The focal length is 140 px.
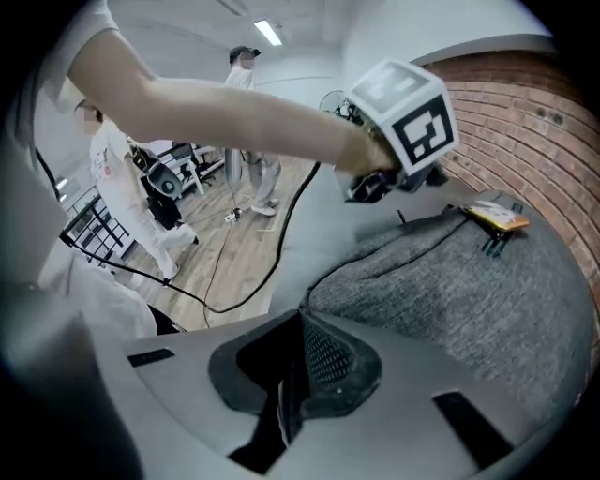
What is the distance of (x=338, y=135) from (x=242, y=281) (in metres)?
1.155

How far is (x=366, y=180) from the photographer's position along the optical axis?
0.150 metres

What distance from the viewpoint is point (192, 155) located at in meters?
2.223

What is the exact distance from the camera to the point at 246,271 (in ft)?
3.660

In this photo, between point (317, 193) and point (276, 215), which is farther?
point (276, 215)

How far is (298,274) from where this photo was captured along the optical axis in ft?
0.645

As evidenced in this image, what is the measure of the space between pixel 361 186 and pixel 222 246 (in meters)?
1.460

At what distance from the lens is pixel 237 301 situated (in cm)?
94.8

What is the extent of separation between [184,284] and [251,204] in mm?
1232

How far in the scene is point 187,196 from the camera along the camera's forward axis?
230.4cm

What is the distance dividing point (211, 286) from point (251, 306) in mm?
417

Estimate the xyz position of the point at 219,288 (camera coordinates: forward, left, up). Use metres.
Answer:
(1.020, 0.658, -0.383)

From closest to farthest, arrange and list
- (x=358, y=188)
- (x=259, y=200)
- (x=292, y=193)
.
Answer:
(x=358, y=188)
(x=259, y=200)
(x=292, y=193)

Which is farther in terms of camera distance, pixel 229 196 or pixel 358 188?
pixel 229 196

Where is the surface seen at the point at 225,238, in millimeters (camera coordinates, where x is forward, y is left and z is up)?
(1397, 806, 25)

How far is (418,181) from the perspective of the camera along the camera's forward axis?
0.112m

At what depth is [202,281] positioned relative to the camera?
1.063 meters

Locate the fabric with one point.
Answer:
(469,282)
